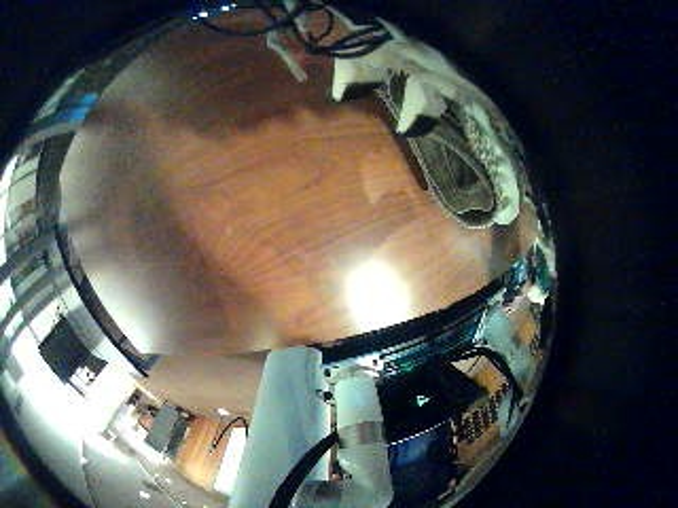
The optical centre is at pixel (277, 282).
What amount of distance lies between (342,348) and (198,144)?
0.409m

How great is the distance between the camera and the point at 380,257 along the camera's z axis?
0.454 feet

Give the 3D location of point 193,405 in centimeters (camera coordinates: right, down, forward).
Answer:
(-192.9, 292.6, 286.3)

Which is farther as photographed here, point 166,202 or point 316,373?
point 316,373

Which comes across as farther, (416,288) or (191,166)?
(416,288)

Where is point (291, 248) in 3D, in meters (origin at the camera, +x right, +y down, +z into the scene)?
(0.015, -0.032, 0.149)

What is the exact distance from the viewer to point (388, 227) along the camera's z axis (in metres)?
0.124

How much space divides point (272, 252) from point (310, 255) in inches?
1.47

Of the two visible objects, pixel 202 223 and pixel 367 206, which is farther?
pixel 202 223

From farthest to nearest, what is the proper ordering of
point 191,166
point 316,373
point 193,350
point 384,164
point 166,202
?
point 316,373, point 193,350, point 166,202, point 191,166, point 384,164

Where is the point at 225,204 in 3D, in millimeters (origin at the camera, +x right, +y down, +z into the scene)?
(-47, -74, 137)

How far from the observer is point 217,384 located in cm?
191.5

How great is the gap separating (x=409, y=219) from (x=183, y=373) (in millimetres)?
2815

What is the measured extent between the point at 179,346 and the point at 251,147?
1.110 feet

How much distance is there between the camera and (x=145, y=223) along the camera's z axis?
157 millimetres

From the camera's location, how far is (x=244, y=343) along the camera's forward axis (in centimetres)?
22.9

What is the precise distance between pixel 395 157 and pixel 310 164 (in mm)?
78

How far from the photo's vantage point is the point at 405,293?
15.1 centimetres

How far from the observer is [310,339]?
204 millimetres

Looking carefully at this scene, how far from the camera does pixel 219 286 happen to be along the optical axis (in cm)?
18.4

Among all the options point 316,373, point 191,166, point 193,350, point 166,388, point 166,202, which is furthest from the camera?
point 166,388

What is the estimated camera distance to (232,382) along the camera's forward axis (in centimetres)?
179.4

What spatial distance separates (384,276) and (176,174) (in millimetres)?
241
